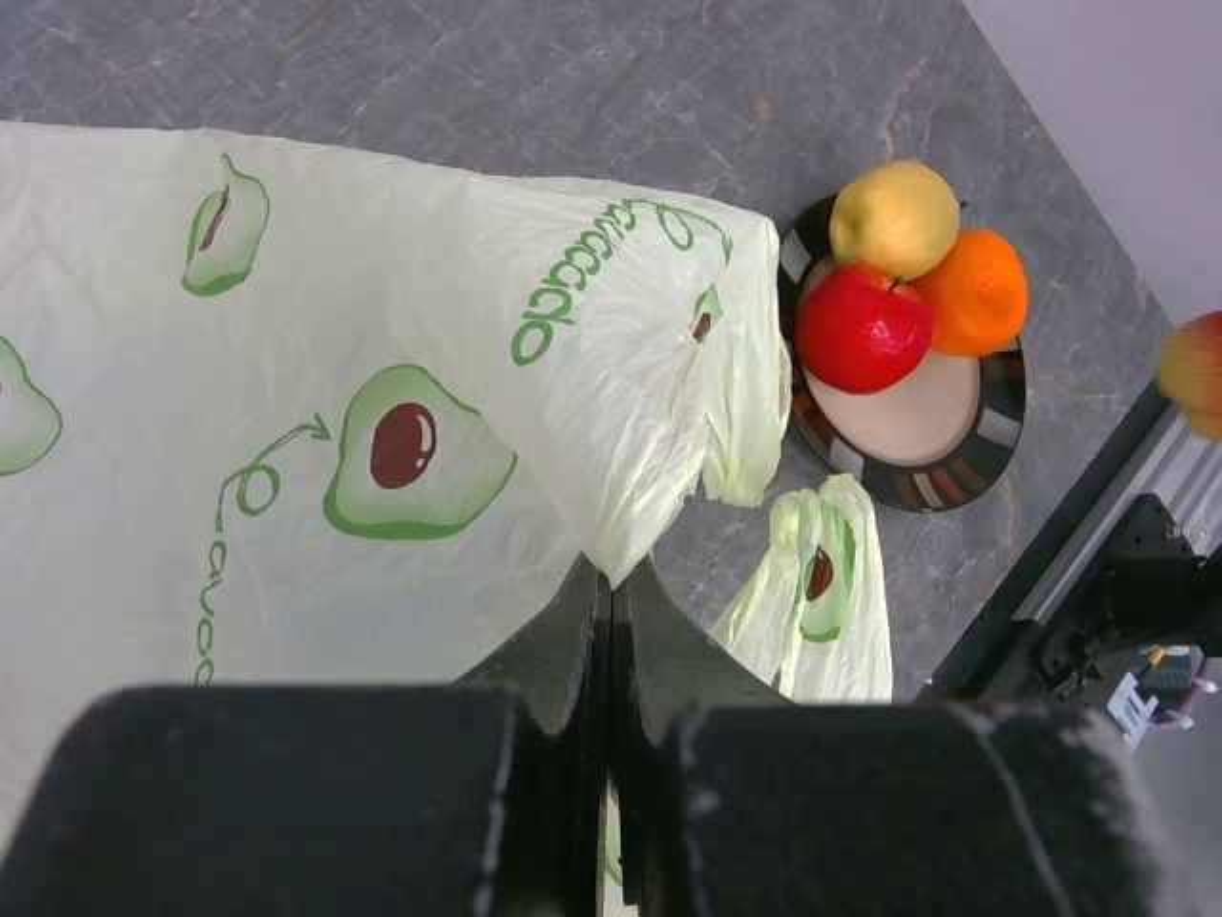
Question: How wide does the red apple seen at x=863, y=335 measure? [mm] A rough figure will do. Return JSON.
Answer: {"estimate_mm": 74}

Question: Before the grasp: does the lemon seen at x=898, y=214 fit within a 51 mm grip aperture? Return JSON.
Answer: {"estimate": false}

Question: How much is the distance from the bag seen at x=430, y=319 to the plate seen at x=927, y=444? [mm] A rough figure will do. Return JSON.
Answer: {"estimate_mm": 419}

Question: How far is the bag seen at x=430, y=319 from me, looking through this camera? [mm] A rough figure will do. Return JSON.
Answer: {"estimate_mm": 168}

